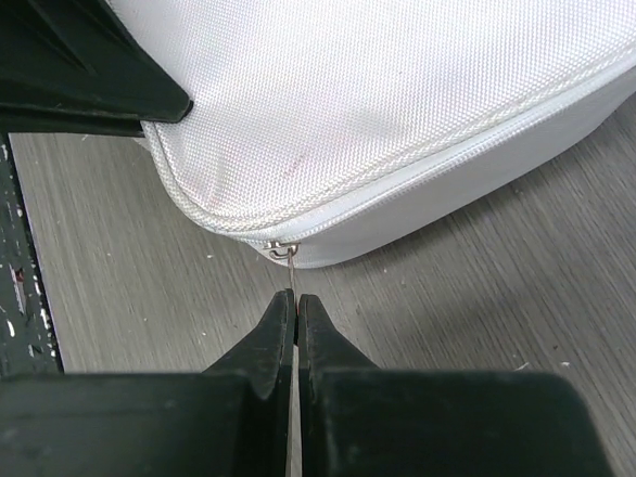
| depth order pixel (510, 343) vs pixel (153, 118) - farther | pixel (510, 343) |
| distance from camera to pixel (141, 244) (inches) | 11.3 |
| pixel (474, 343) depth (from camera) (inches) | 9.1 |
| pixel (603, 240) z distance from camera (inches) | 8.9 |
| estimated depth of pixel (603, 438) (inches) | 8.2 |
